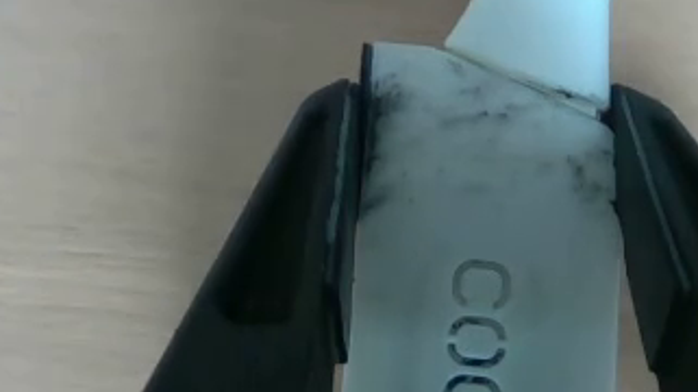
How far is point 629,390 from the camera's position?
0.142 meters

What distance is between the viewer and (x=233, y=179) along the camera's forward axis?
16.4 centimetres

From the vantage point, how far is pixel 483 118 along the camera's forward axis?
121 millimetres

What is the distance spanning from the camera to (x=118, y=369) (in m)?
0.159

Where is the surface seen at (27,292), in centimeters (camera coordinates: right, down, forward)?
(-6.9, 2.0, 16.5)

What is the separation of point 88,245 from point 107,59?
0.144 feet

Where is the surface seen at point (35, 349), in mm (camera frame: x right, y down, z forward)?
(-65, 32, 162)

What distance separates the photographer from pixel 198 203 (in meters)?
0.164

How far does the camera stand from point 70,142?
0.171 metres

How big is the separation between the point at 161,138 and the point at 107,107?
0.051 ft

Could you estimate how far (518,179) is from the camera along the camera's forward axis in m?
0.119

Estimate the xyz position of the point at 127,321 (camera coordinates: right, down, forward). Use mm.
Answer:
(-47, 26, 161)

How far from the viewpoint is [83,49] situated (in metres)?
0.176

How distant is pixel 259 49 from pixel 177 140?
0.028m

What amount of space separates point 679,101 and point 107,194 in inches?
5.17

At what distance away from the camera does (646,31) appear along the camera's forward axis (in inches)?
6.22
